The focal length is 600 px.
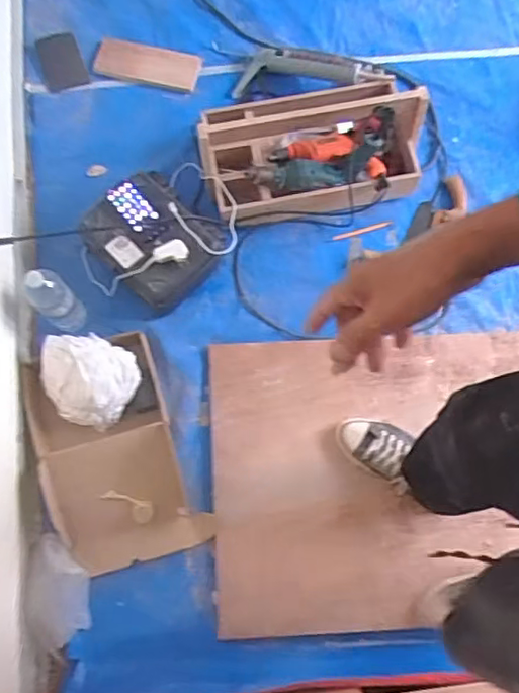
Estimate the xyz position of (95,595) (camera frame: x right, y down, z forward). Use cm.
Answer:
(-31.8, 48.3, 117.1)

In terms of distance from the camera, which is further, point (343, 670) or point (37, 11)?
point (37, 11)

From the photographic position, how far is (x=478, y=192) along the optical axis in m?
1.446

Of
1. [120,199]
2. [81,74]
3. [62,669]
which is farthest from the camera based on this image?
[81,74]

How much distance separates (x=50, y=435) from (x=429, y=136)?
1.102 metres

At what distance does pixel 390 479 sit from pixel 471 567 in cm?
23.4

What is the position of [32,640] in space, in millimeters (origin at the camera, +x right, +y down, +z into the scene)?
(-421, 547, 1120)

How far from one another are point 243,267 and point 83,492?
59.7cm

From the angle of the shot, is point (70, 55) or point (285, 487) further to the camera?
point (70, 55)

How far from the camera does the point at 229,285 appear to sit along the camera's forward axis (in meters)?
1.388

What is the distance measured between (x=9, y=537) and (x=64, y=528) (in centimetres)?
9.9

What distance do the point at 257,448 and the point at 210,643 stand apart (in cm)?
38.8

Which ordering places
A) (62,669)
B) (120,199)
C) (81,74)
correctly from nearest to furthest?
(62,669)
(120,199)
(81,74)

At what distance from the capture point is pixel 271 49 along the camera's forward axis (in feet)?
4.942

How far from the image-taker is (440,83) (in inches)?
61.08

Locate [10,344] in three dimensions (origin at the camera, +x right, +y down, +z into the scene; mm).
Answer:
(-520, -4, 1259)

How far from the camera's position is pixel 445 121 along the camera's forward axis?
1526mm

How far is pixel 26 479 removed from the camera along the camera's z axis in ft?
3.863

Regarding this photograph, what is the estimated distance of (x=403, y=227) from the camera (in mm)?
1439

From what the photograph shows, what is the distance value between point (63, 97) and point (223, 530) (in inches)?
42.22

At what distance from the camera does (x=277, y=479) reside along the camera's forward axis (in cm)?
125.8

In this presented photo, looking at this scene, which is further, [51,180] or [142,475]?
[51,180]

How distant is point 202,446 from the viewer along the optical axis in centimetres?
126.6
